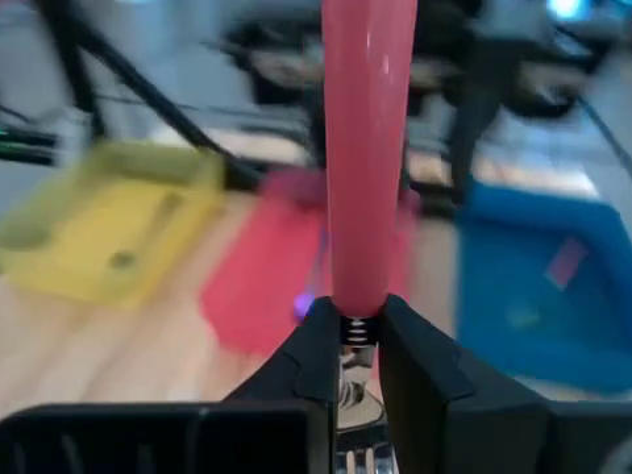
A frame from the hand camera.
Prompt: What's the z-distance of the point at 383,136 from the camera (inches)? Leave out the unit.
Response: 3.3

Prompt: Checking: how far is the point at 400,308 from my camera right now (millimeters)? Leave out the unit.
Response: 95

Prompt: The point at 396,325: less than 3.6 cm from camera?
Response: No

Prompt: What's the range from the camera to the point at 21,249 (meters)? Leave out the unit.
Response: 0.513

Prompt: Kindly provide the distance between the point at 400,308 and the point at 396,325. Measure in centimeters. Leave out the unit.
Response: 1.0

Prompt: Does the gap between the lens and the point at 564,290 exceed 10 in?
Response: Yes

